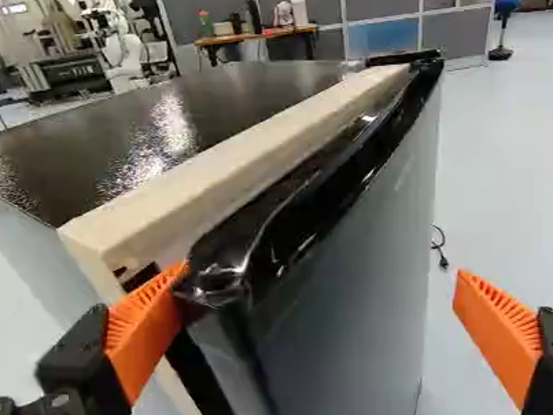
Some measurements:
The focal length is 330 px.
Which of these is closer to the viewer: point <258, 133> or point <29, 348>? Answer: Point <258, 133>, I think.
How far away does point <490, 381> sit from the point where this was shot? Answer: The depth is 75.7 cm.
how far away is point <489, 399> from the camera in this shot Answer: That's 72.6 cm.
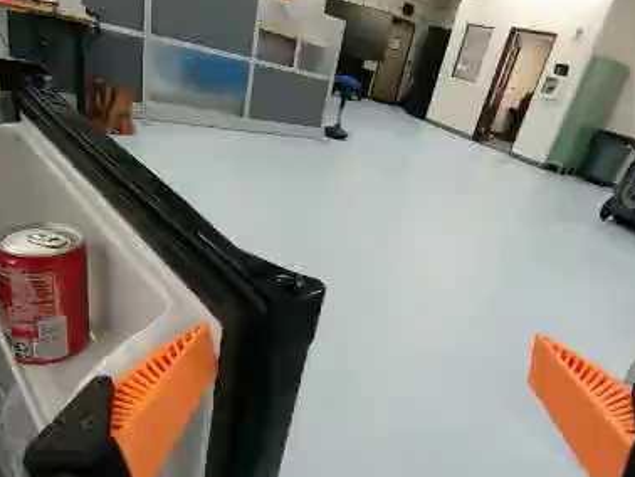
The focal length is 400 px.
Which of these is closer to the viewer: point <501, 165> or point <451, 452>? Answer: Point <451, 452>, I think.
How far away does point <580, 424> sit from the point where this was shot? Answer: The depth is 12.6 cm.
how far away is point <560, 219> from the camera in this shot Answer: That's 371.3 cm.
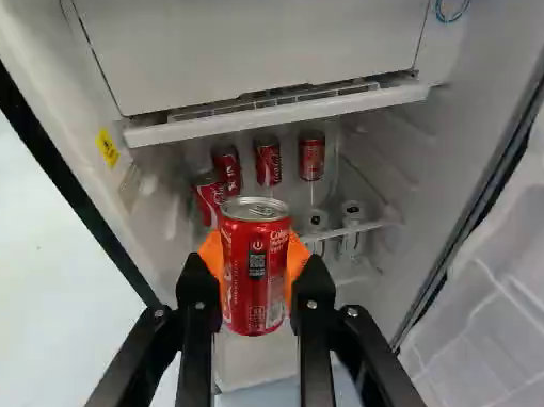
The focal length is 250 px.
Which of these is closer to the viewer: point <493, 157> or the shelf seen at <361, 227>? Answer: Point <493, 157>, I think.
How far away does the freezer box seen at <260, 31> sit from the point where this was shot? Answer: The depth is 23.9 cm.
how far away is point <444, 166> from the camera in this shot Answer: That's 35.5 cm.
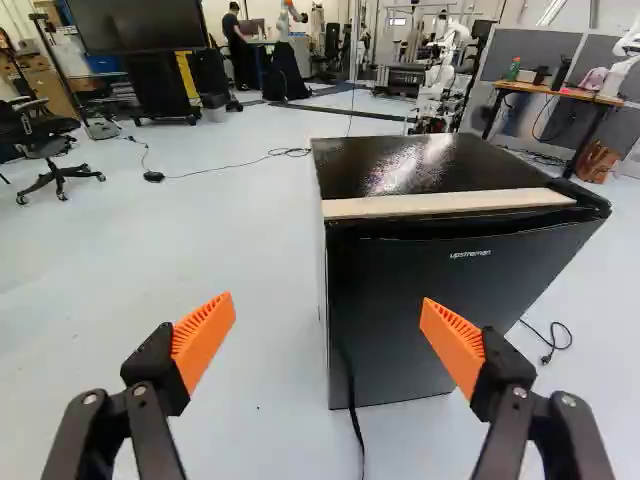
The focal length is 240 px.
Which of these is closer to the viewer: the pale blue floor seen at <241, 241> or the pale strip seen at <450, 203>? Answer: The pale strip, I think.
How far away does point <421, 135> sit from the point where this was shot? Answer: The depth is 64.9 cm.
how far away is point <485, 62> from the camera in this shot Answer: That's 253.7 cm.
